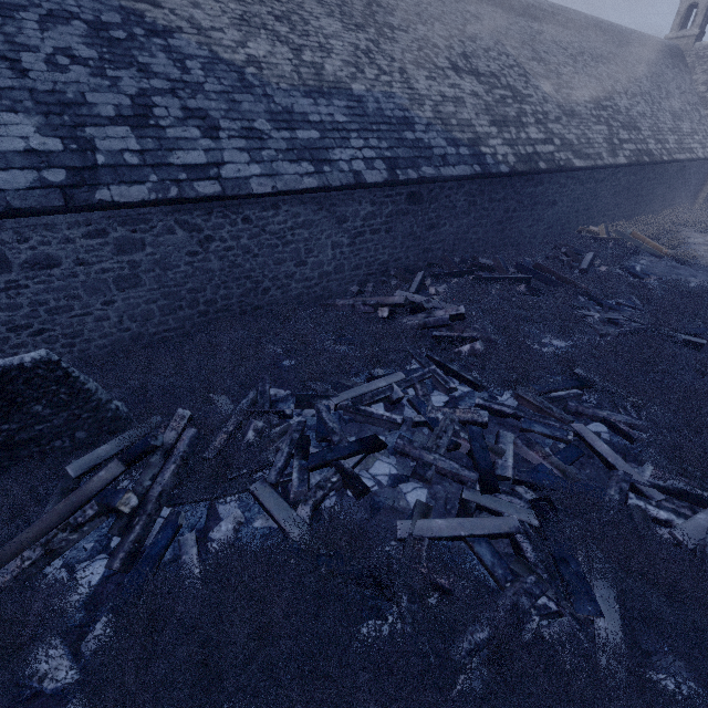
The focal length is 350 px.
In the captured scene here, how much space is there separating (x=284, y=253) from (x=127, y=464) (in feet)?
16.8

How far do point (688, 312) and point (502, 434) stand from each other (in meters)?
6.72

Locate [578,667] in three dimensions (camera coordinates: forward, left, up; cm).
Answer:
(277, -175, -245)

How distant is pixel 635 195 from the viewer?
16.5 metres

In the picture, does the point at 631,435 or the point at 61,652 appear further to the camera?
the point at 631,435

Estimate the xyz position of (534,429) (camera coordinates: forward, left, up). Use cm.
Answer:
(521, -266, -111)

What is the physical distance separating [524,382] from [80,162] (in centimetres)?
809

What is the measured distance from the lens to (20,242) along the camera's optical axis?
17.3 feet

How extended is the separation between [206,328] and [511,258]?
9745 millimetres

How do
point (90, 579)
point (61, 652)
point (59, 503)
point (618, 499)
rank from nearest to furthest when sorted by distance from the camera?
point (61, 652) < point (90, 579) < point (59, 503) < point (618, 499)

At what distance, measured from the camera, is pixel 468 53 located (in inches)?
473

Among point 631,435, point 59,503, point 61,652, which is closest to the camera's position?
point 61,652

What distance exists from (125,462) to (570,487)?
5323 millimetres

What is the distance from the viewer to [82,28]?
20.5 feet

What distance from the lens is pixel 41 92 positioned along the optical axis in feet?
18.4

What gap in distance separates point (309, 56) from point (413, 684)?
446 inches

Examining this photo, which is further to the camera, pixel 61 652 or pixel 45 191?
pixel 45 191

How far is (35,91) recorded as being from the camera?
5.59 meters

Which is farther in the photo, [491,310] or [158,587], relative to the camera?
[491,310]

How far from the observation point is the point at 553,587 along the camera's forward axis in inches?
132

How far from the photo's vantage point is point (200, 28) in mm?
7363

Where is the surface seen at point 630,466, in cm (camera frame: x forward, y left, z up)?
(459, -358, -146)

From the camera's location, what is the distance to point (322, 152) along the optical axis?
25.2 ft
